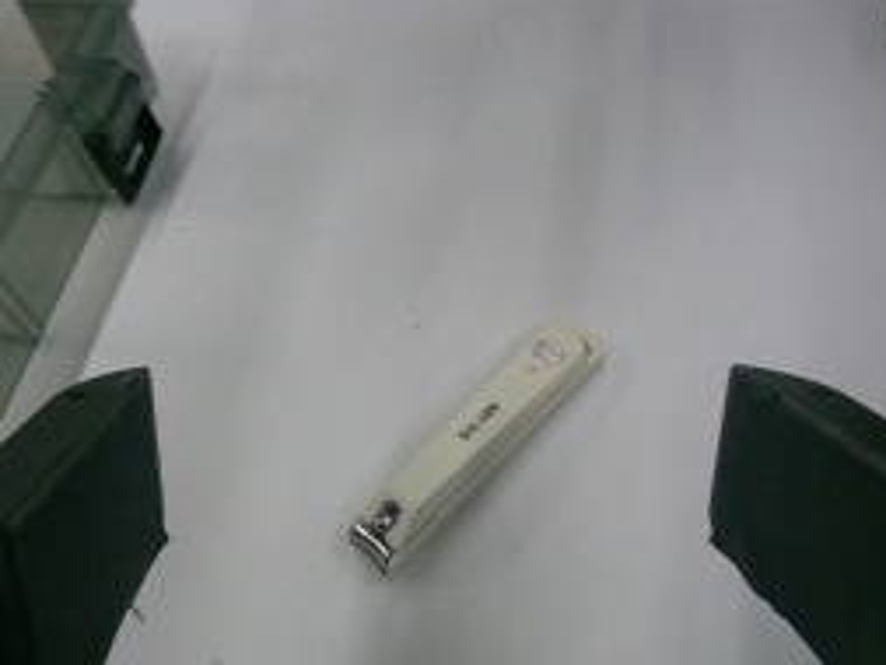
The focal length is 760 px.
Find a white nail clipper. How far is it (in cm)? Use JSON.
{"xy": [499, 418], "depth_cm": 16.0}
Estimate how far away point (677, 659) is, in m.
0.14
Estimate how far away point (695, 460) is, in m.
0.17
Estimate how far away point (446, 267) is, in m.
0.20
